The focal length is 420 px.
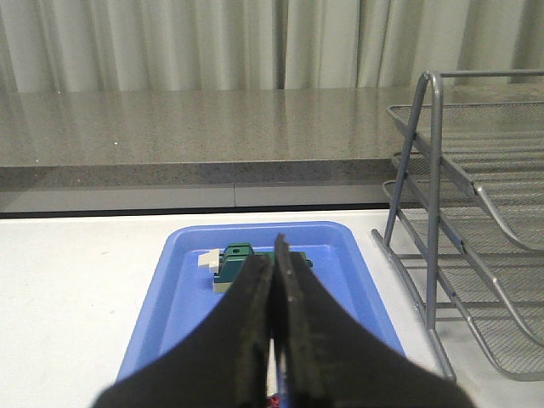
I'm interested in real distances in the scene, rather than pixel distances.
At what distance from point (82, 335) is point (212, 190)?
31.4 centimetres

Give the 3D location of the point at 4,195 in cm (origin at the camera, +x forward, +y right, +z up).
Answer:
(70.7, -45.1, -1.7)

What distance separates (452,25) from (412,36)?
0.113 meters

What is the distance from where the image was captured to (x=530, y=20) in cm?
124.6

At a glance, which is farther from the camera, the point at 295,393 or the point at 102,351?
the point at 102,351

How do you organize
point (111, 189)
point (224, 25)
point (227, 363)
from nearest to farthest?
point (227, 363)
point (111, 189)
point (224, 25)

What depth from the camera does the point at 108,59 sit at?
1.236m

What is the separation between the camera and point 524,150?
534mm

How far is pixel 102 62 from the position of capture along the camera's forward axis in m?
1.247

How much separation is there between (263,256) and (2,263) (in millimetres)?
623

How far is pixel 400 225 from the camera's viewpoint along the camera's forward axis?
661 mm

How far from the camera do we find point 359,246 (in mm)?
621

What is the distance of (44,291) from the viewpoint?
1.770 feet

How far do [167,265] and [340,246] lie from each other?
236 millimetres

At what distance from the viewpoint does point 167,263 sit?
53.6 cm

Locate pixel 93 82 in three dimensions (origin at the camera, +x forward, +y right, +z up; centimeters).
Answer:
(125.7, -53.8, 30.6)

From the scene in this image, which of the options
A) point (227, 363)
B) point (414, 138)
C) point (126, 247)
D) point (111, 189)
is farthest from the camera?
point (111, 189)

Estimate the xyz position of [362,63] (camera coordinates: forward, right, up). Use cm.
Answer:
(128.8, 27.6, 37.5)

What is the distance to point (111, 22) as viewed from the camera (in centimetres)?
116.6

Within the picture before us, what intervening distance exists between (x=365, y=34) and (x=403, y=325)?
100.1cm

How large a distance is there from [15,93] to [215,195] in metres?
0.904

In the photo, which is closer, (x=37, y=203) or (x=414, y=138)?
(x=414, y=138)

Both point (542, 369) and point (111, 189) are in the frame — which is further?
point (111, 189)
